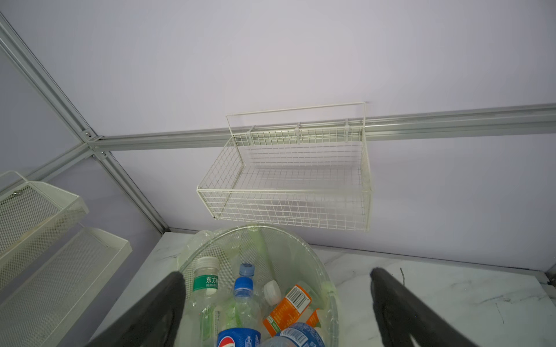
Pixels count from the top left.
the orange label seen at (x=284, y=315) from fingertips, gripper axes (centimetres)	1.4 right, 22.4 down and 10.7 forward
delta to the green label seen at (x=207, y=281) (gripper frame) (centimetres)	11.0 left, 20.4 down and 14.3 forward
